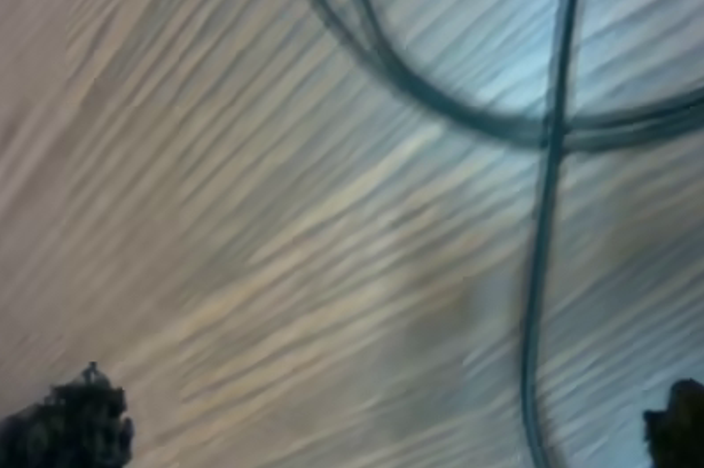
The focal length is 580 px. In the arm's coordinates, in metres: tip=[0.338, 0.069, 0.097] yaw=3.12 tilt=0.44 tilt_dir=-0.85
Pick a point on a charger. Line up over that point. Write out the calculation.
Charger: at (545, 252)
Where the gripper would land: (499, 265)
Error right in the picture ≈ 0.016 m
Error up in the picture ≈ 0.005 m
Picture right, in the arm's axes = (cos(yaw), sin(yaw)) = (cos(3.12), sin(3.12)) = (-1.000, 0.022)
Picture up, in the arm's axes = (-sin(yaw), cos(yaw)) = (-0.022, -1.000)
Move = error right * picture right + error up * picture up = 0.016 * (-1.000, 0.022) + 0.005 * (-0.022, -1.000) = (-0.016, -0.005) m
New position = tip + move = (0.338, 0.069) + (-0.016, -0.005) = (0.322, 0.064) m
Distance to move = sqrt((-0.016)^2 + (-0.005)^2) = 0.017 m
Lined up before the move (within 0.02 m)? 0.017 < 0.02, so yes
